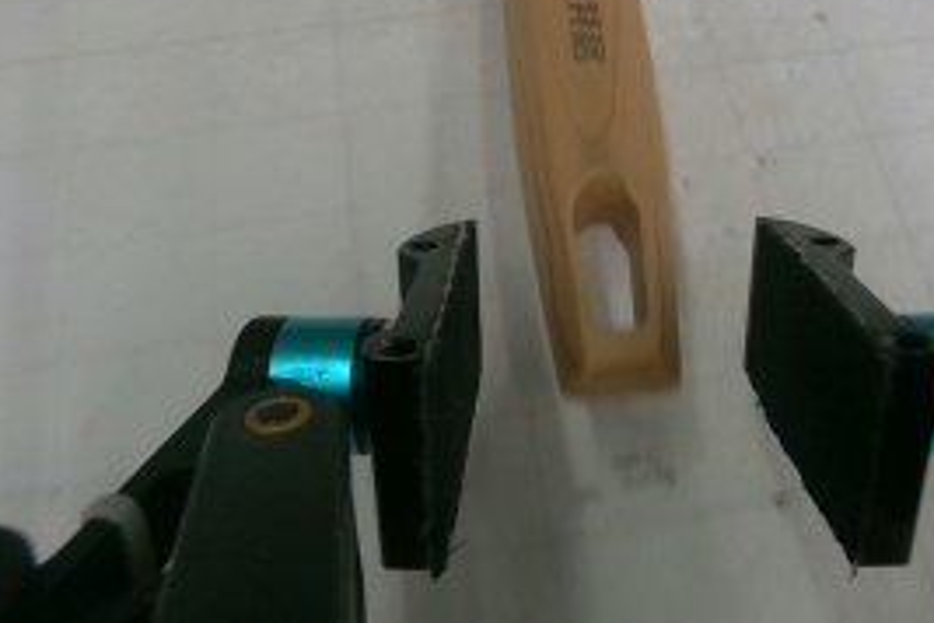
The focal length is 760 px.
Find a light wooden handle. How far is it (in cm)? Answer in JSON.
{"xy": [585, 124], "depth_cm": 11.3}
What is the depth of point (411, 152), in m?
0.137
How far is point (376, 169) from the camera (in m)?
0.135
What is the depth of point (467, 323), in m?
0.086
